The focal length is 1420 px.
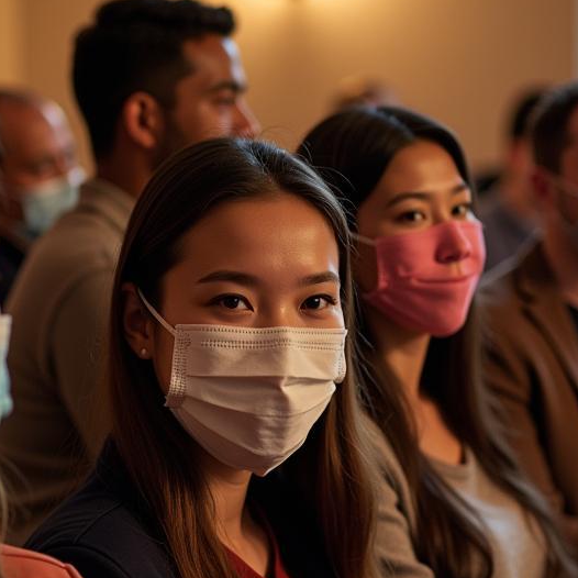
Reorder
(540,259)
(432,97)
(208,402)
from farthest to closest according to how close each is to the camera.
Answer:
1. (432,97)
2. (540,259)
3. (208,402)

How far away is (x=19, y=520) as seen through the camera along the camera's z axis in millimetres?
2389

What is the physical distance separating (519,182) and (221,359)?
145 inches

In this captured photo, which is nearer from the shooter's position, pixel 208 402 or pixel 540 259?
pixel 208 402

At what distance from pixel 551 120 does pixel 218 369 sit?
167 centimetres

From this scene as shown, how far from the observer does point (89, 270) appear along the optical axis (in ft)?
7.87

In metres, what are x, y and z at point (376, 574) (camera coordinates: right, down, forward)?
(0.10, 0.34, 1.67)

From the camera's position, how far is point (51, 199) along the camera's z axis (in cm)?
358

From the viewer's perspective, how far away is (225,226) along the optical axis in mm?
1542

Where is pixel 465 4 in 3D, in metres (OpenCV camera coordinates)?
(0.71, -1.14, 5.87)

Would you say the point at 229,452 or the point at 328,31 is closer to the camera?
the point at 229,452

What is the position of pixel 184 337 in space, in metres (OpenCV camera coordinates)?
(-0.11, 0.05, 1.53)

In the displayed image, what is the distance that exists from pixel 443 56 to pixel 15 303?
3721 mm

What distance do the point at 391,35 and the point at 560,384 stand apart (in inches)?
142

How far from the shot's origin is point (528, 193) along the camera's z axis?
16.5 ft

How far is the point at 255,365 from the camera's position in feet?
4.96

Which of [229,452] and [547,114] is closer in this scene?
[229,452]

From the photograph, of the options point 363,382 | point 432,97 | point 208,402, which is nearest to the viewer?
point 208,402

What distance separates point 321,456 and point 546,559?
2.00ft

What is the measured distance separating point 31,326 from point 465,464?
0.80m

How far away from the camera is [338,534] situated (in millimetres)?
1667

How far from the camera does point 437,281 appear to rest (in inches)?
82.0

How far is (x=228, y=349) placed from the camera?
1.51m
